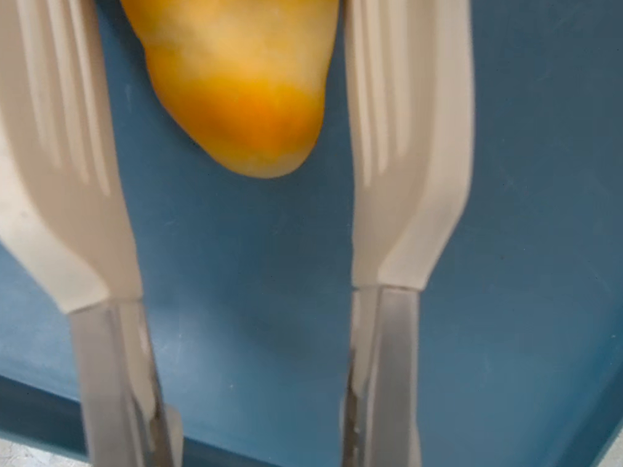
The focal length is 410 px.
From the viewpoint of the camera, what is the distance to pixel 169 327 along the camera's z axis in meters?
0.129

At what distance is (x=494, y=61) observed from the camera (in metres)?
0.140

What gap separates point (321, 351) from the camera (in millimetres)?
147

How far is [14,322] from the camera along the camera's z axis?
0.375 feet

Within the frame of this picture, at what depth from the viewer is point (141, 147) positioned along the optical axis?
0.373ft

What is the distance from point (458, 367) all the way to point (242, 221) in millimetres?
100

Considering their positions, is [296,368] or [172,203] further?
[296,368]

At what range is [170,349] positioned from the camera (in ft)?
0.428

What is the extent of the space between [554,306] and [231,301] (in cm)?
12.4

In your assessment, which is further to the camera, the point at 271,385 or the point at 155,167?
the point at 271,385

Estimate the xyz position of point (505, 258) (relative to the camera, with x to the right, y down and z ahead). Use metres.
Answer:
(0.068, 0.009, 0.159)

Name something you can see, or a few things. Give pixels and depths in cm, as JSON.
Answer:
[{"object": "teal tray", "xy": [583, 162], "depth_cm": 15.9}, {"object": "long striped roll", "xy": [230, 2], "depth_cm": 8.1}]

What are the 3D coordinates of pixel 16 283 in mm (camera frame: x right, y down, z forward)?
(-88, 14, 112)

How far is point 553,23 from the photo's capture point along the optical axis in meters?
0.143

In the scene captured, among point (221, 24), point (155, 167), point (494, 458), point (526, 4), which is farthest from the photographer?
point (494, 458)

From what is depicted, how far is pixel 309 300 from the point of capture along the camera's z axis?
14.1 cm

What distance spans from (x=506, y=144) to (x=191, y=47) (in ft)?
0.360

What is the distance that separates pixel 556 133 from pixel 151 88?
133 mm
